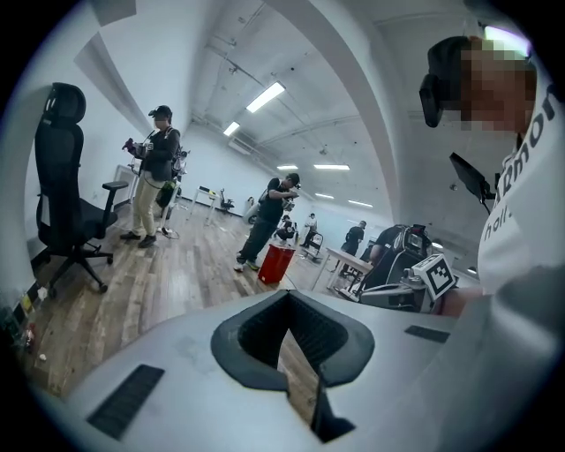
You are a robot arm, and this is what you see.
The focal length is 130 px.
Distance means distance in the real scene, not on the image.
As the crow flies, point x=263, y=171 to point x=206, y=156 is 2.75 meters.
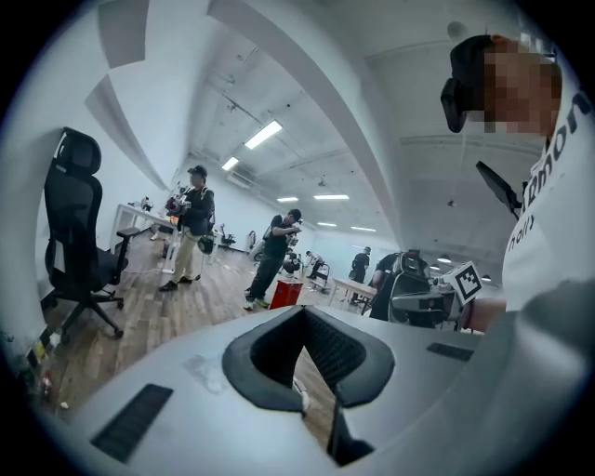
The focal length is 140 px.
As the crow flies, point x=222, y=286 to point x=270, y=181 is 4.97 meters.
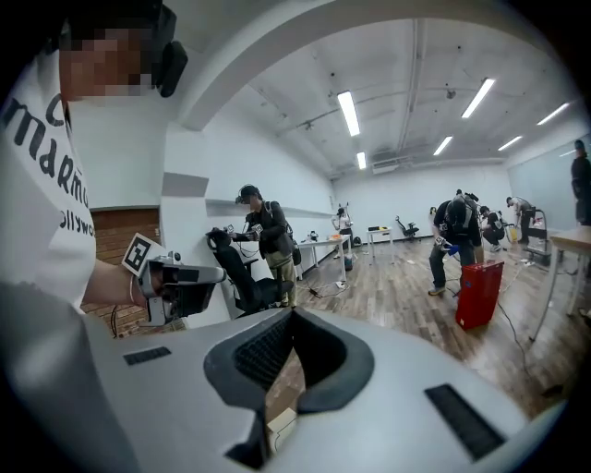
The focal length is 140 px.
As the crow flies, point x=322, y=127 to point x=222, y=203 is 2.94 meters.
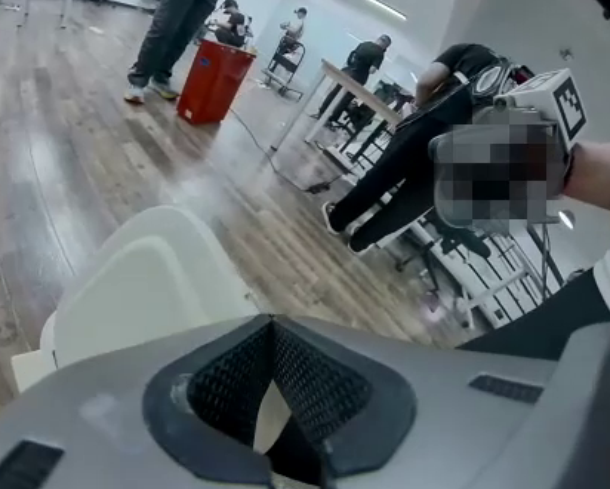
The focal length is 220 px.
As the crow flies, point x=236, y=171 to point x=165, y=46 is 0.94 meters.
